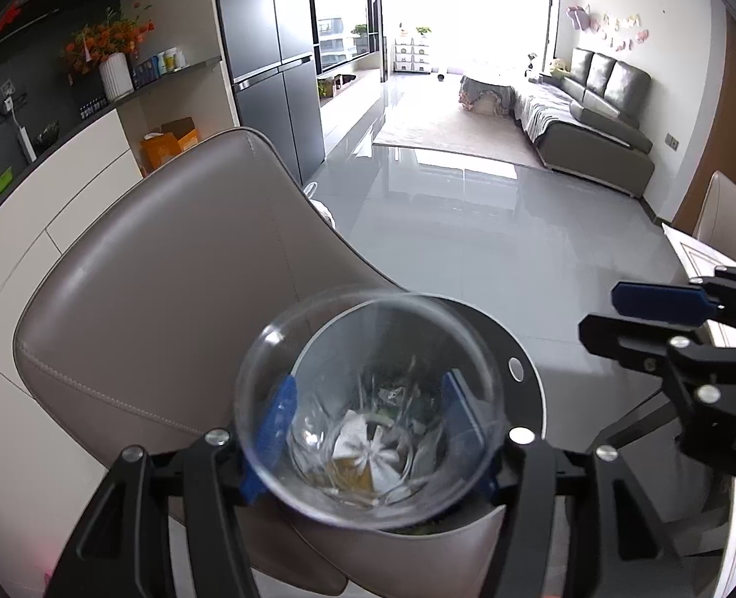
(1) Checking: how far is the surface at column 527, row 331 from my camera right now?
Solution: 108.6 cm.
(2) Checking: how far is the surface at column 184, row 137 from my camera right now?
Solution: 99.6 cm.
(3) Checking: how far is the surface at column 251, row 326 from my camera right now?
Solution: 33.2 cm.
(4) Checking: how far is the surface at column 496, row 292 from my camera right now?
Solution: 122.1 cm.
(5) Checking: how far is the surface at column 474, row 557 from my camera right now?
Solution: 32.2 cm.
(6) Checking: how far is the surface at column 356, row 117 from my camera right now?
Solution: 267.8 cm.
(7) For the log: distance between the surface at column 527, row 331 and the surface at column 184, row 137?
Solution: 161.0 cm.
